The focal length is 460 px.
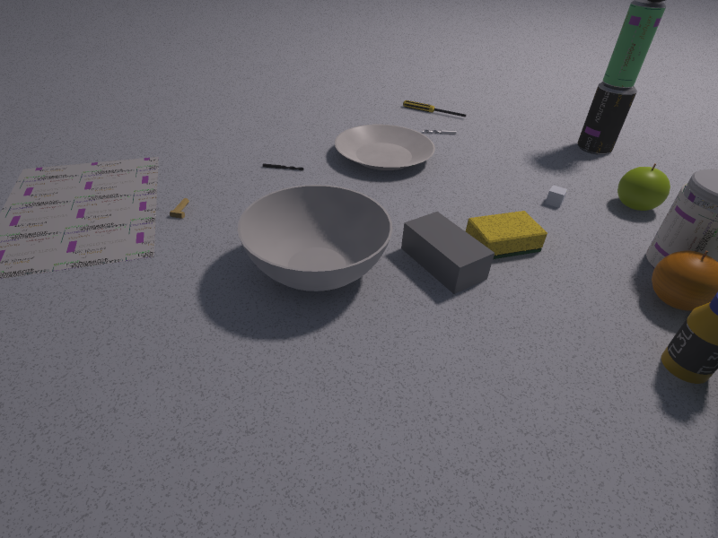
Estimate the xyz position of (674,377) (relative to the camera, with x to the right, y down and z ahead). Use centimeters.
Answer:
(32.8, 11.2, 47.8)

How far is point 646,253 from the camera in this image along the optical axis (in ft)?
2.078

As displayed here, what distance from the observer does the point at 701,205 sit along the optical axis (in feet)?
1.773

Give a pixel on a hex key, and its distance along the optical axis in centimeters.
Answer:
(179, 209), 67.2 centimeters

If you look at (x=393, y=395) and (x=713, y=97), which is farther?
(x=713, y=97)

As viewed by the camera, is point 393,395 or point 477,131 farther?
point 477,131

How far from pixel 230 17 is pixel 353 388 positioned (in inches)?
66.12

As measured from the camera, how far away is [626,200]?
28.40 inches

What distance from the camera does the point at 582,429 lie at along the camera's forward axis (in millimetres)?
427

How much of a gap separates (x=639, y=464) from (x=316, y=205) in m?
0.457

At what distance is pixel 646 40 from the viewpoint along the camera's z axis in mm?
770

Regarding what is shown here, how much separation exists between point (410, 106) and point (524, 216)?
1.644ft

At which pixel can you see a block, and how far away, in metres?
(447, 251), 0.560 metres

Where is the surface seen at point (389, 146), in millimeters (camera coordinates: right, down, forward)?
(57, -233, 875)

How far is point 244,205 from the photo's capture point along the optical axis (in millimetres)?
700

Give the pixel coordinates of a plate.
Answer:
(384, 146)

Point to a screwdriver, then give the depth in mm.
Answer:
(427, 108), 1023 mm

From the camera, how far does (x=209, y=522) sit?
35.1 centimetres

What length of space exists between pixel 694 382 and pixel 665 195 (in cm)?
34.4

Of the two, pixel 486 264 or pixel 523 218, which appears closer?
pixel 486 264

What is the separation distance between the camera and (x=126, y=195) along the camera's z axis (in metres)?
0.707
